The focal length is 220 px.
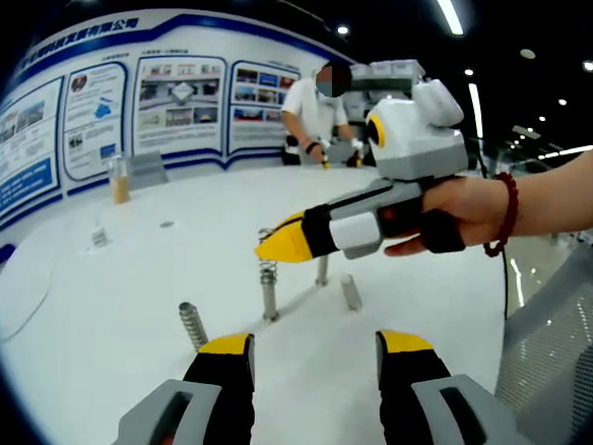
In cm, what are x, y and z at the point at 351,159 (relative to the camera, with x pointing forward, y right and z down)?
(153.1, 40.8, -47.9)

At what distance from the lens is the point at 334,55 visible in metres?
2.587

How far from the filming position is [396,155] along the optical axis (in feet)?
0.435

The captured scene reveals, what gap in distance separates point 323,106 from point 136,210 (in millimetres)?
1363

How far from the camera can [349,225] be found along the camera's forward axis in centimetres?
13.1

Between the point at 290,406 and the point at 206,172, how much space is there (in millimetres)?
2310

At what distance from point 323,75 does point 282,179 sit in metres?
0.875

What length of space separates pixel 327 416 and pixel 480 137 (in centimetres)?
571.7

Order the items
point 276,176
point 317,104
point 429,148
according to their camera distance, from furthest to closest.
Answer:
point 317,104 → point 276,176 → point 429,148

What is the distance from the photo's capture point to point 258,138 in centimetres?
238.4

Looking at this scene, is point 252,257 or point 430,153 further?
point 252,257

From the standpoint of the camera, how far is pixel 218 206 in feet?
1.811

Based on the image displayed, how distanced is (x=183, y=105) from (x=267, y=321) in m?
2.201

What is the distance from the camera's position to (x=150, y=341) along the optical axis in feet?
0.516

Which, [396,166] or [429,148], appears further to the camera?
[396,166]

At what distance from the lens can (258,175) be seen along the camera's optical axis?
39.62 inches

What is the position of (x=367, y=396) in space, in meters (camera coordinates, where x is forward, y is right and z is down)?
(0.123, 0.054, 0.138)

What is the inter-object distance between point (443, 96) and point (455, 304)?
0.252 meters

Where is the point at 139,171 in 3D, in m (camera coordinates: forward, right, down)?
(1.335, -1.240, -0.416)

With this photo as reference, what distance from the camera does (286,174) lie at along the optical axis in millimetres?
1050

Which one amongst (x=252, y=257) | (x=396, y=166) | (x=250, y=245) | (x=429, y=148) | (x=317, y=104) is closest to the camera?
(x=429, y=148)

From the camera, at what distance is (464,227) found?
13.6 centimetres

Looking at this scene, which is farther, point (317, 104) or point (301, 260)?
point (317, 104)
